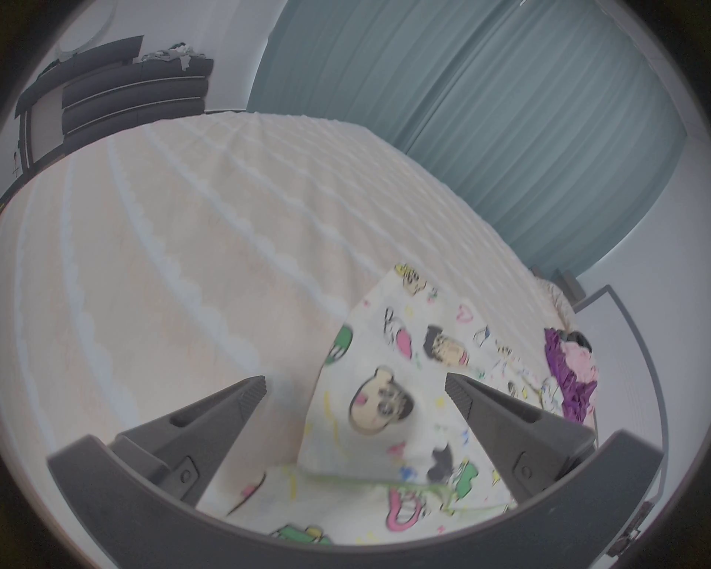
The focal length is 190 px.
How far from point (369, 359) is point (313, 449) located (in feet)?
0.248

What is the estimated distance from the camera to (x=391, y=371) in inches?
5.76

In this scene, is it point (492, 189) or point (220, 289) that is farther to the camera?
point (492, 189)

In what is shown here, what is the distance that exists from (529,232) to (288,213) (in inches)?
64.96

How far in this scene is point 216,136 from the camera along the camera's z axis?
0.240 meters

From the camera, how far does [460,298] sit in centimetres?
27.9

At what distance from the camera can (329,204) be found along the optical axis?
25.7 cm

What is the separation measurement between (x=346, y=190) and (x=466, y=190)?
4.102 ft

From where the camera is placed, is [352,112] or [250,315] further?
[352,112]

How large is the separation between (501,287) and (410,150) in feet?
3.845

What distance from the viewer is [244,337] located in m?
0.116

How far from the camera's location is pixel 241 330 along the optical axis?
0.387 feet

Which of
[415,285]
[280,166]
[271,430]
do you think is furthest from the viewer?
[280,166]

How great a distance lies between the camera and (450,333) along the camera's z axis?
0.698 ft

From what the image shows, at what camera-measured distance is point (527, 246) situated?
3.749 ft

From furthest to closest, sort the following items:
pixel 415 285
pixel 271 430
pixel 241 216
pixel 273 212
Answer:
pixel 415 285 → pixel 273 212 → pixel 241 216 → pixel 271 430

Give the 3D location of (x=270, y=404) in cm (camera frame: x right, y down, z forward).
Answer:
(-5.2, 7.4, 10.0)

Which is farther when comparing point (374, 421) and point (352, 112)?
point (352, 112)

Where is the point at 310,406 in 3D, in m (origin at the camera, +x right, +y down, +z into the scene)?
(-0.028, 0.077, 0.107)

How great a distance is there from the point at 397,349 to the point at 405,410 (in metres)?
0.053

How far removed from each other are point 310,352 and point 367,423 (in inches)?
2.50

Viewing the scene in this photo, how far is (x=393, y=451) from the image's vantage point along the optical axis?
10.5 cm

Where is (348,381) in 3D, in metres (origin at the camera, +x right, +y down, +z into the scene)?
(-0.004, 0.068, 0.126)
